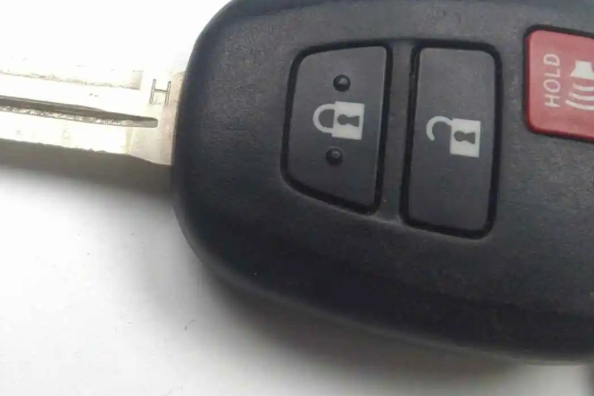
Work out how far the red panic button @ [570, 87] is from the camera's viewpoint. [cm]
8.9
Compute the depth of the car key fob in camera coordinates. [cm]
8.9
